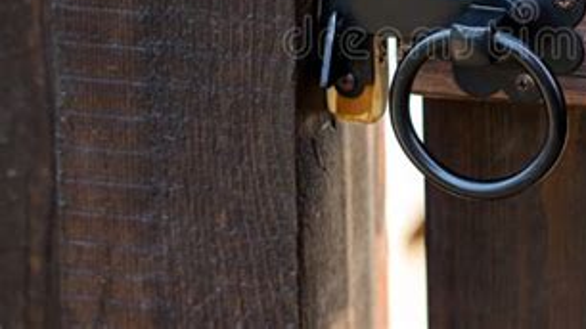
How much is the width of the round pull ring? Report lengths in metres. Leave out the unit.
0.075
